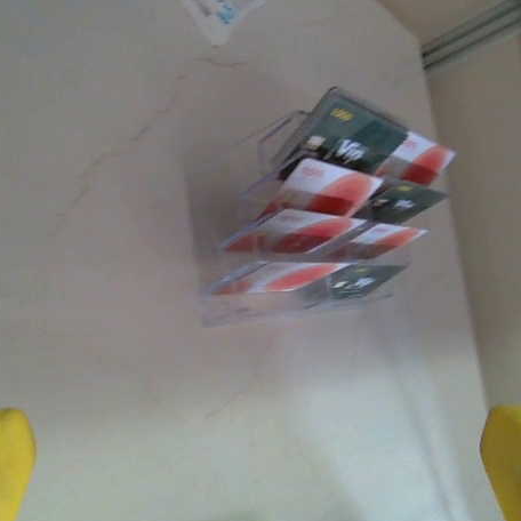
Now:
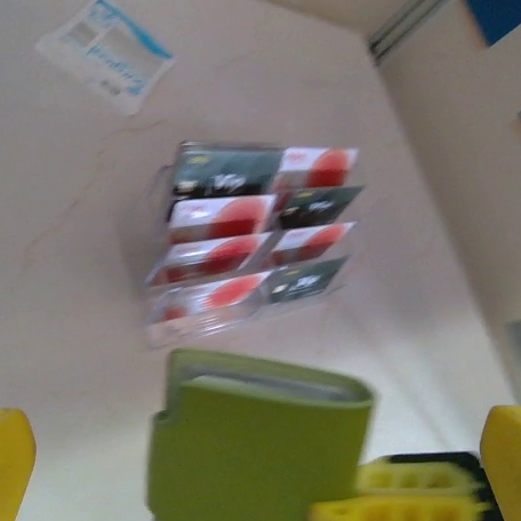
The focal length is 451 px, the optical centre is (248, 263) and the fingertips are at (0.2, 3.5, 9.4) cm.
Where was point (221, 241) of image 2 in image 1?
[320, 217]
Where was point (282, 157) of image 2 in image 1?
[404, 139]
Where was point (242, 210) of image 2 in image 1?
[350, 188]
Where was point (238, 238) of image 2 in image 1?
[334, 218]
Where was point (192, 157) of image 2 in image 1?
[339, 108]
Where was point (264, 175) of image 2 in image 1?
[380, 154]
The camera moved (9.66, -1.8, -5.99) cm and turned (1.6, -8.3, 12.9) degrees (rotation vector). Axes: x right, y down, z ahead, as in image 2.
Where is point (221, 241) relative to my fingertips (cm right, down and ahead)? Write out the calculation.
Same point in image 1: (320, 217)
Lens distortion: small
Without the rotation = (320, 217) rotated by (-1.6, 8.3, -12.9) degrees = (377, 205)
Parallax in x = 377 - 221 = 156 px
Pixels from centre = 377 - 248 = 129 px
Depth = (focal length · move right - pixels from centre · move ahead) / parallax = (451 · 9.66 - 129 · (-5.99)) / 156 = (4356.66 - (-772.71)) / 156 = 5129.37 / 156 = 32.9 cm
Right of the camera = (x - centre x) · depth / focal length = (221 - 248) · 32.9 / 451 = -2.0 cm
Down from the camera = (y - centre y) · depth / focal length = (241 - 263) · 32.9 / 451 = -1.6 cm
From the fingertips = (right, down, depth) - fingertips = (-2.0, -1.6, 32.9) - (0.2, 3.5, 9.4) = (-2.2, -5.1, 23.5) cm
Between the fingers? no
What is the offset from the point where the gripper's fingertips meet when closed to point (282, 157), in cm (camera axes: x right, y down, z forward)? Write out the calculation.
Same point in image 1: (404, 139)
Lens distortion: small
Without the rotation = (404, 139) rotated by (-1.6, 8.3, -12.9) degrees = (446, 105)
Parallax in x = 446 - 282 = 164 px
Pixels from centre = 446 - 248 = 198 px
Depth = (focal length · move right - pixels from centre · move ahead) / parallax = (451 · 9.66 - 198 · (-5.99)) / 164 = (4356.66 - (-1186.02)) / 164 = 5542.68 / 164 = 33.8 cm
Right of the camera = (x - centre x) · depth / focal length = (282 - 248) · 33.8 / 451 = 2.5 cm
Down from the camera = (y - centre y) · depth / focal length = (157 - 263) · 33.8 / 451 = -7.9 cm
From the fingertips = (right, down, depth) - fingertips = (2.5, -7.9, 33.8) - (0.2, 3.5, 9.4) = (2.3, -11.4, 24.4) cm
Between the fingers? no
